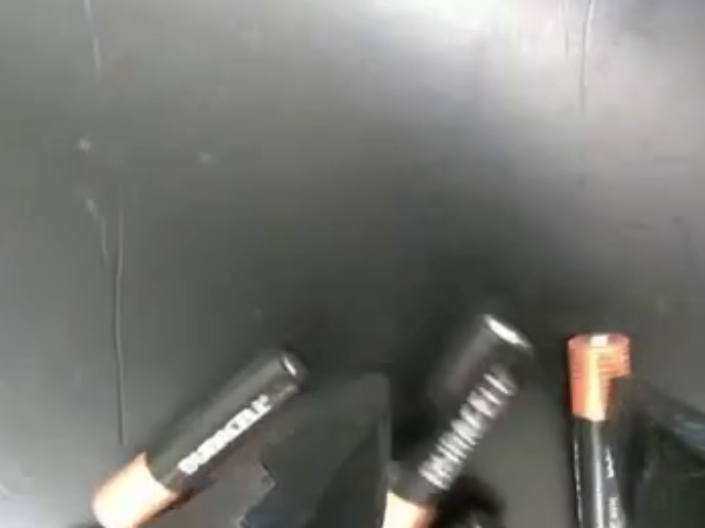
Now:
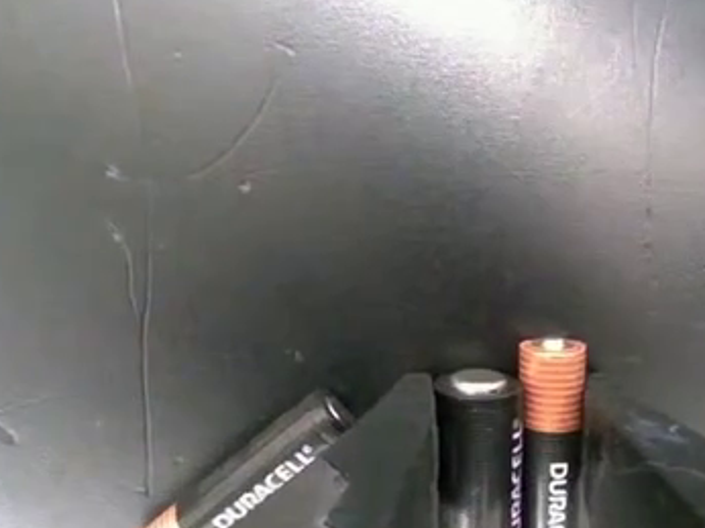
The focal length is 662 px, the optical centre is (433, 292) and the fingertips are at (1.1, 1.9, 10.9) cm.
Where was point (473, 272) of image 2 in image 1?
[426, 235]
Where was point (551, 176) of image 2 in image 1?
[494, 148]
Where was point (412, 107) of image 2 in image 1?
[362, 82]
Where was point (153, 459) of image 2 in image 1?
[126, 407]
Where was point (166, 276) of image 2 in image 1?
[135, 240]
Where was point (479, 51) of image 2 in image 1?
[423, 31]
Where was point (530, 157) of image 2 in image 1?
[473, 130]
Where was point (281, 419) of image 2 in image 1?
[239, 374]
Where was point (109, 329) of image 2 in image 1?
[85, 292]
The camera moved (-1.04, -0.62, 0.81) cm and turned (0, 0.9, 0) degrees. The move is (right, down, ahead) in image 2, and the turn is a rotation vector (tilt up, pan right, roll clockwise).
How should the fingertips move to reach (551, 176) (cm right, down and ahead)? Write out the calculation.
In image 1: (494, 148)
Lens distortion: small
Corrected for the turn = (494, 148) rotated by (0, -0.9, 0) degrees = (484, 148)
Disparity in x = 484 - 551 = -67 px
Pixels from centre = 484 - 433 = 51 px
Depth = (focal length · move right - pixels from centre · move ahead) / disparity = (662 · (-1.04) - 51 · 0.81) / (-67) = (-688.48 - 41.31) / (-67) = -729.79 / (-67) = 10.9 cm
Right of the camera = (x - centre x) · depth / focal length = (551 - 433) · 10.9 / 662 = 1.9 cm
Down from the camera = (y - centre y) · depth / focal length = (176 - 292) · 10.9 / 662 = -1.9 cm
From the fingertips = (right, down, depth) - fingertips = (1.9, -1.9, 10.9) - (1.1, 1.9, 10.9) = (0.8, -3.8, 0.0) cm
Between the fingers? no
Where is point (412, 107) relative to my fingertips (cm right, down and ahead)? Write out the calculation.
In image 1: (362, 82)
Lens distortion: small
Corrected for the turn = (362, 82) rotated by (0, -0.9, 0) degrees = (351, 82)
Disparity in x = 351 - 412 = -61 px
Pixels from centre = 351 - 433 = -82 px
Depth = (focal length · move right - pixels from centre · move ahead) / disparity = (662 · (-1.04) - (-82) · 0.81) / (-61) = (-688.48 - (-66.42)) / (-61) = -622.06 / (-61) = 10.2 cm
Right of the camera = (x - centre x) · depth / focal length = (412 - 433) · 10.2 / 662 = -0.3 cm
Down from the camera = (y - centre y) · depth / focal length = (107 - 292) · 10.2 / 662 = -2.9 cm
From the fingertips = (right, down, depth) - fingertips = (-0.3, -2.9, 10.2) - (1.1, 1.9, 10.9) = (-1.4, -4.8, -0.7) cm
Between the fingers? no
